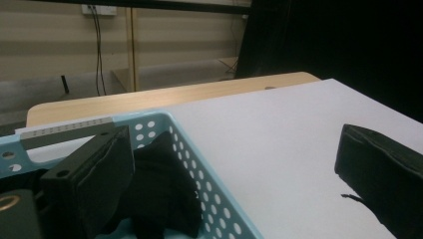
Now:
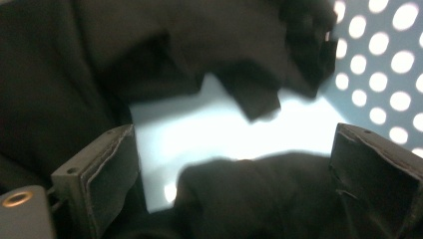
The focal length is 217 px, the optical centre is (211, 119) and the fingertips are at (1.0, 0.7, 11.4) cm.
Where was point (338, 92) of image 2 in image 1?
[207, 234]
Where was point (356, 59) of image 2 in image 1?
[209, 216]
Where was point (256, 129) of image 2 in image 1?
out of view
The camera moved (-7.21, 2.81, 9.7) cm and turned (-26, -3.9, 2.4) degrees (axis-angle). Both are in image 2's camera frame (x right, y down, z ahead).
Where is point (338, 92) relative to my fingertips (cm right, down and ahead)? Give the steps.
Match in image 1: (207, 234)
Lens distortion: small
With the camera's turn undone = (207, 234) rotated by (26, 3.9, -2.4) degrees = (224, 126)
Shift in x = 224 - 338 = -114 px
Pixels from centre = 224 - 211 = 13 px
Depth = (focal length * move right - pixels from centre * move ahead) / shift = (217 * (-7.21) - 13 * 9.7) / (-114) = (-1564.57 - 126.1) / (-114) = -1690.67 / (-114) = 14.8 cm
Right of the camera = (x - centre x) * depth / focal length = (338 - 211) * 14.8 / 217 = 8.7 cm
Down from the camera = (y - centre y) * depth / focal length = (92 - 119) * 14.8 / 217 = -1.8 cm
Offset = (right, down, depth) - fingertips = (8.7, -1.8, 14.8) - (1.0, 0.7, 11.4) = (7.7, -2.5, 3.4) cm
Is that point where the fingertips would close? no
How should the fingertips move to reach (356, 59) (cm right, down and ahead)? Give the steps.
Match in image 1: (209, 216)
Lens distortion: small
With the camera's turn undone = (209, 216) rotated by (26, 3.9, -2.4) degrees = (225, 112)
Shift in x = 225 - 356 = -131 px
Pixels from centre = 225 - 211 = 14 px
Depth = (focal length * move right - pixels from centre * move ahead) / shift = (217 * (-7.21) - 14 * 9.7) / (-131) = (-1564.57 - 135.8) / (-131) = -1700.37 / (-131) = 13.0 cm
Right of the camera ~ 8.8 cm
Down from the camera ~ -3.7 cm
Offset = (right, down, depth) - fingertips = (8.8, -3.7, 13.0) - (1.0, 0.7, 11.4) = (7.8, -4.4, 1.6) cm
Is that point where the fingertips would close? no
